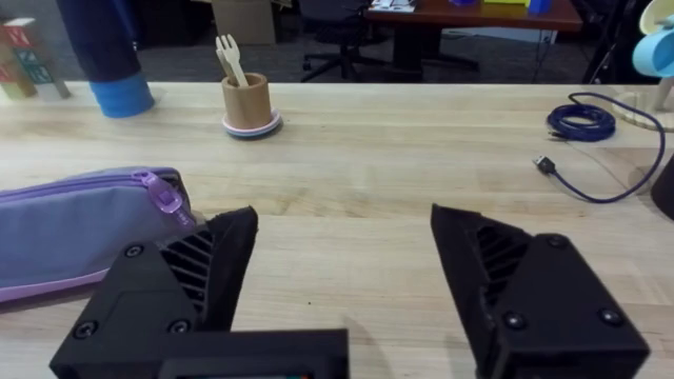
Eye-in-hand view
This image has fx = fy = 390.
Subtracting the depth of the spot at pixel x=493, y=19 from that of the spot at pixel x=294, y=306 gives -0.9 metres.
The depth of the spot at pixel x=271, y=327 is 0.3 metres.
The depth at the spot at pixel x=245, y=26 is 3.1 metres.
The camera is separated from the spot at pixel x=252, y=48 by 3.1 metres.
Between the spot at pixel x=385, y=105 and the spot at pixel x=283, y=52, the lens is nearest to the spot at pixel x=385, y=105.
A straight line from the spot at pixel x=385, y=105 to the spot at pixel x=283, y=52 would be 2.7 metres long.
